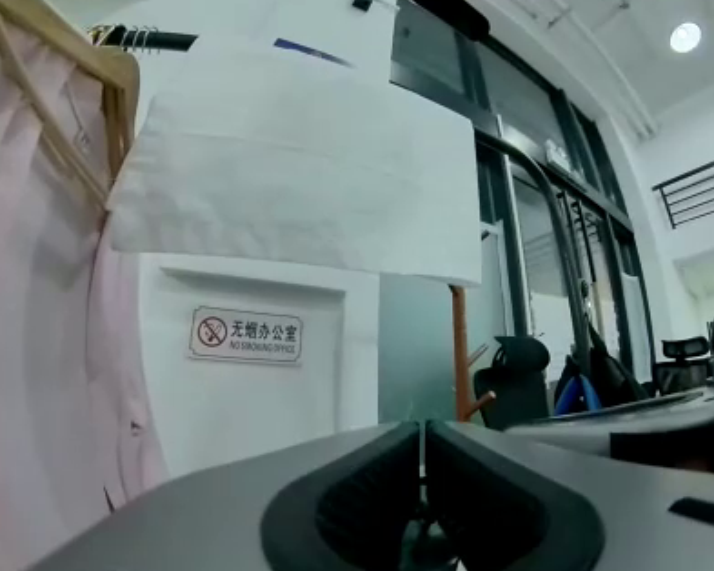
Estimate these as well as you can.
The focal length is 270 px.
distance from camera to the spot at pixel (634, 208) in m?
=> Around 2.23 meters.
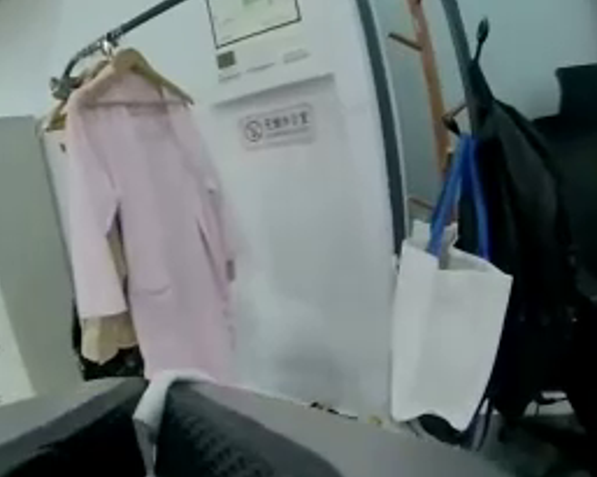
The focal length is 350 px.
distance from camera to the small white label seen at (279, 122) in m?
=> Around 1.13 meters.
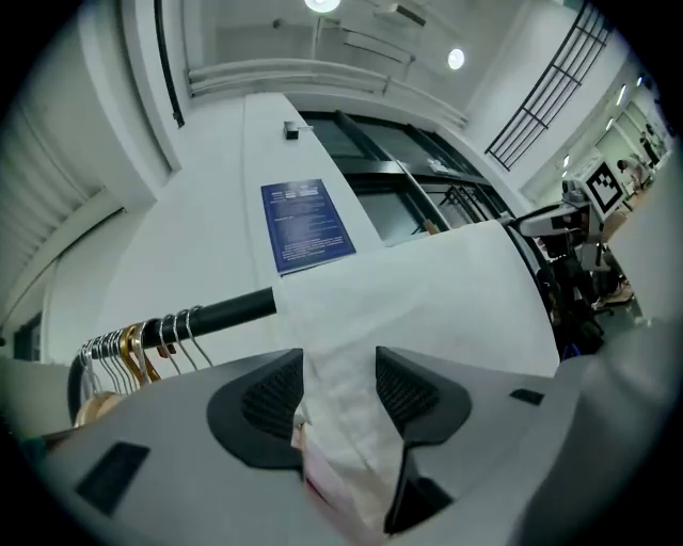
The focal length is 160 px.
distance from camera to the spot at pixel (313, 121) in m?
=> Around 2.14 meters.
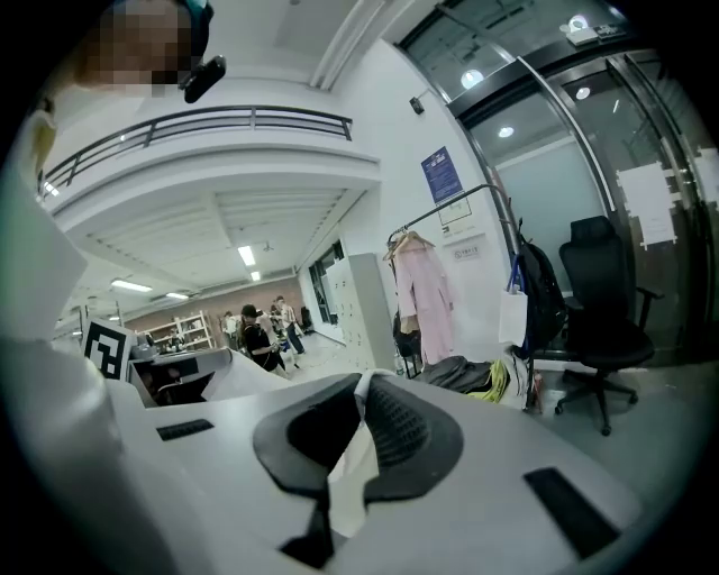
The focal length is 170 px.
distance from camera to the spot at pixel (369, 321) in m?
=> Around 2.22 meters.
